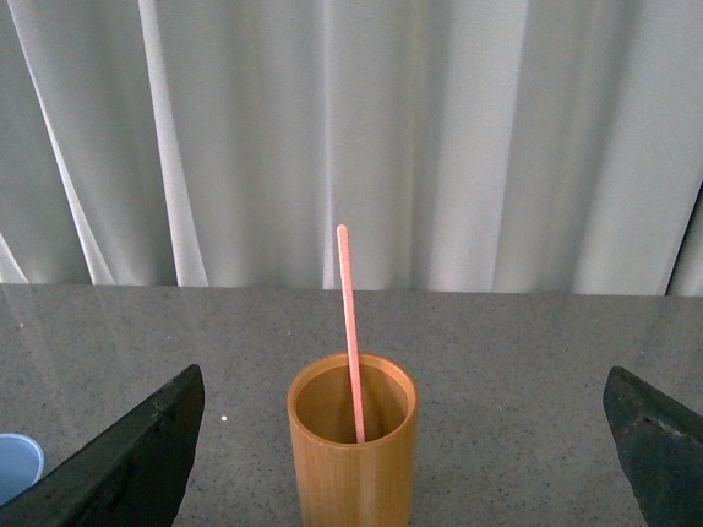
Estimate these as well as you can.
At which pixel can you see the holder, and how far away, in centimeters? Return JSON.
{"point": [352, 472], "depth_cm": 28.2}
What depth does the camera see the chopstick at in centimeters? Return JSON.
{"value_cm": 33.0}
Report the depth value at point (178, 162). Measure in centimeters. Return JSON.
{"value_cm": 56.4}
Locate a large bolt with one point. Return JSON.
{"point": null}
